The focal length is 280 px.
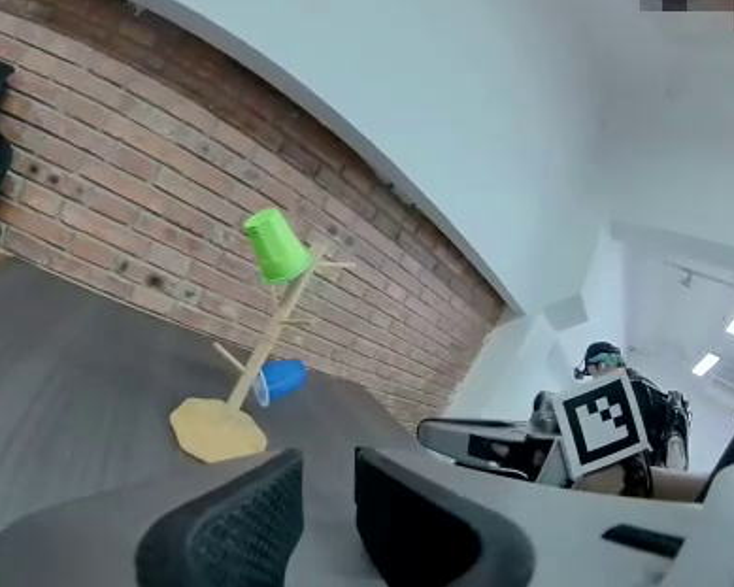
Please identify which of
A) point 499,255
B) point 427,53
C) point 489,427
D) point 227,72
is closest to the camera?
point 489,427

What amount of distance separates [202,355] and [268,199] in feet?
1.492

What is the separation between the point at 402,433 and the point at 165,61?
1250mm

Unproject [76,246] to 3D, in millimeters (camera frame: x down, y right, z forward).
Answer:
(-128, -698, 488)

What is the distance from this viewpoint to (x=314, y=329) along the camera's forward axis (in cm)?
93.7

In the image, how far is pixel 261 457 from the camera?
89mm

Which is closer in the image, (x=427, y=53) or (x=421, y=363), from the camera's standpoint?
(x=427, y=53)

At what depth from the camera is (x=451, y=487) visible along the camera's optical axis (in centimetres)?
7.3

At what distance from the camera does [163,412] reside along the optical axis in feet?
1.169

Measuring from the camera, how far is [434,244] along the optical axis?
1149 millimetres

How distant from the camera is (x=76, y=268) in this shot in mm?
498

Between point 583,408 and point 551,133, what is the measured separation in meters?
1.559

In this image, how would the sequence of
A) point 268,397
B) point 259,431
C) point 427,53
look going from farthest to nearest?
point 427,53 → point 259,431 → point 268,397

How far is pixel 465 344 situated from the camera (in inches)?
58.02

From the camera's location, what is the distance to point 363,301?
3.359ft

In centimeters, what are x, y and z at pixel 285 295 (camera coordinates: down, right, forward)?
(0.2, -11.5, 39.7)

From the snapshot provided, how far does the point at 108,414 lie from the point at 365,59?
938mm

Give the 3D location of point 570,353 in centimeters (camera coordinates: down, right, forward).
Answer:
(50.0, 178.7, 224.5)

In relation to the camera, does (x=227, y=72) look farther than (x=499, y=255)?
No

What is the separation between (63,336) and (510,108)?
1535 mm

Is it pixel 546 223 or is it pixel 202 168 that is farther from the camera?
pixel 546 223

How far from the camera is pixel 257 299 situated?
0.801 metres

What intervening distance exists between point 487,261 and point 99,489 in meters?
1.277
